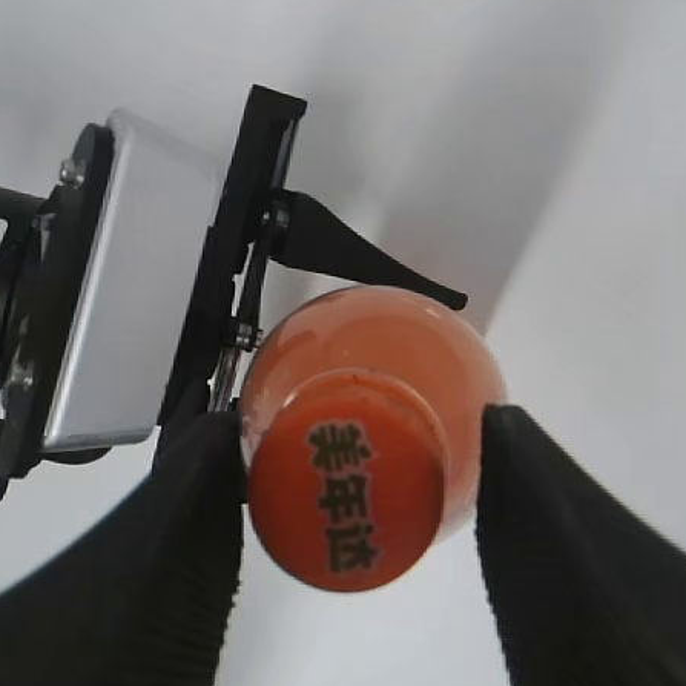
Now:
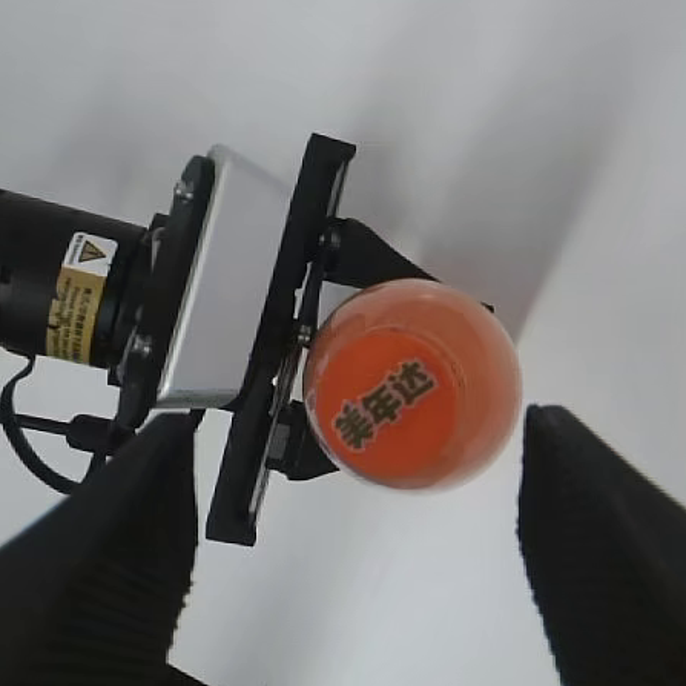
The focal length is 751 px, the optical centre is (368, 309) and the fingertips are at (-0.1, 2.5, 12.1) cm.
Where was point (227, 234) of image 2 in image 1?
[132, 232]
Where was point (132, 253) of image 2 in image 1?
[25, 237]
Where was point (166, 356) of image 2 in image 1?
[53, 393]
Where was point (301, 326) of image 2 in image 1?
[239, 325]
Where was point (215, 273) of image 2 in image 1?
[117, 283]
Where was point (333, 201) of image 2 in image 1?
[280, 168]
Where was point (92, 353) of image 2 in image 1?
out of view
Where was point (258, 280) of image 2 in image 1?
[176, 287]
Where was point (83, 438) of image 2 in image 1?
out of view
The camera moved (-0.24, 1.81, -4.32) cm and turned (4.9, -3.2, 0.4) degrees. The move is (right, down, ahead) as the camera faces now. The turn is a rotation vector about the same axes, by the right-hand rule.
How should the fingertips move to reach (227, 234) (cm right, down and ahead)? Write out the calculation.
Match in image 1: (132, 232)
Lens distortion: small
With the camera's turn undone = (132, 232) rotated by (-4.9, 3.2, -0.4) degrees = (178, 299)
Shift in y = 299 - 234 = 65 px
Pixels from centre = 299 - 309 = -10 px
Depth = (focal length * move down - pixels from centre * move ahead) / shift = (751 * 1.81 - (-10) * (-4.32)) / 65 = (1359.31 - 43.2) / 65 = 1316.11 / 65 = 20.2 cm
Right of the camera = (x - centre x) * depth / focal length = (227 - 368) * 20.2 / 751 = -3.8 cm
Down from the camera = (y - centre y) * depth / focal length = (234 - 309) * 20.2 / 751 = -2.0 cm
From the fingertips = (right, down, depth) - fingertips = (-3.8, -2.0, 20.2) - (-0.1, 2.5, 12.1) = (-3.7, -4.5, 8.1) cm
Between the fingers? no
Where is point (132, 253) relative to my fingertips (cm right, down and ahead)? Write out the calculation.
Match in image 1: (25, 237)
Lens distortion: small
With the camera's turn undone = (25, 237) rotated by (-4.9, 3.2, -0.4) degrees = (76, 305)
Shift in x = 76 - 132 = -56 px
Pixels from centre = 76 - 368 = -292 px
Depth = (focal length * move right - pixels from centre * move ahead) / shift = (751 * (-0.24) - (-292) * (-4.32)) / (-56) = (-180.24 - 1261.44) / (-56) = -1441.68 / (-56) = 25.7 cm
Right of the camera = (x - centre x) * depth / focal length = (132 - 368) * 25.7 / 751 = -8.1 cm
Down from the camera = (y - centre y) * depth / focal length = (253 - 309) * 25.7 / 751 = -1.9 cm
From the fingertips = (right, down, depth) - fingertips = (-8.1, -1.9, 25.7) - (-0.1, 2.5, 12.1) = (-8.0, -4.4, 13.6) cm
Between the fingers? no
